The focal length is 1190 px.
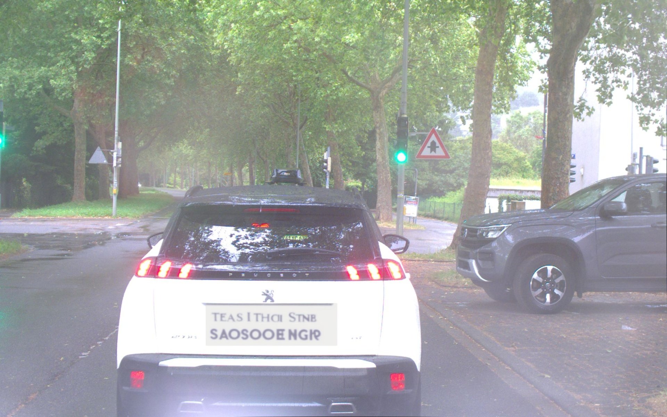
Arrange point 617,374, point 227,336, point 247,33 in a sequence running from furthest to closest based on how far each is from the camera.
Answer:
1. point 247,33
2. point 617,374
3. point 227,336

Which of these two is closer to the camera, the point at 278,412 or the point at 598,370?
the point at 278,412

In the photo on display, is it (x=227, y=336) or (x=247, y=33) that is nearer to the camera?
(x=227, y=336)

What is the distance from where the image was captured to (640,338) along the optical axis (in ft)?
41.9

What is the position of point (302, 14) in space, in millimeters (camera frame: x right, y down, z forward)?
(-1202, -7904, 49807)

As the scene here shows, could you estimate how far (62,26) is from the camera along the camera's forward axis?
6274 centimetres

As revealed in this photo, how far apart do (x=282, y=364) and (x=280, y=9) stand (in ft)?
130

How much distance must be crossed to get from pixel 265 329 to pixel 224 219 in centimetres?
63

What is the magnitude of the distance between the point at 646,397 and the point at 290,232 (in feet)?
13.0

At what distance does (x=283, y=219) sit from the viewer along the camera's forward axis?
6.44 metres

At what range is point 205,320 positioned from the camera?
6.36 metres

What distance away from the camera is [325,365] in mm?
6350

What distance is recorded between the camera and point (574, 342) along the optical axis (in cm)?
1238

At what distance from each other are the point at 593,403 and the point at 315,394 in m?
3.07

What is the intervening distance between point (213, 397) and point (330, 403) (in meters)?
0.62

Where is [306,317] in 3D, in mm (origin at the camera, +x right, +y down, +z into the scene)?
(-130, 599, 6346)

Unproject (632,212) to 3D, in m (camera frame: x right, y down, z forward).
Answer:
(3.76, 0.10, 14.85)

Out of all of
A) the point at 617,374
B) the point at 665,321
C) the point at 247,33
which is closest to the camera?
the point at 617,374

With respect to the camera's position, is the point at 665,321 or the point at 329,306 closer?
the point at 329,306

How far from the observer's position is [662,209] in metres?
15.8

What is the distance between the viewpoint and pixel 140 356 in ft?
21.1

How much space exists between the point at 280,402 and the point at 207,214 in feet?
3.59

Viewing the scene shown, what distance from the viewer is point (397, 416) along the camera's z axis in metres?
6.35
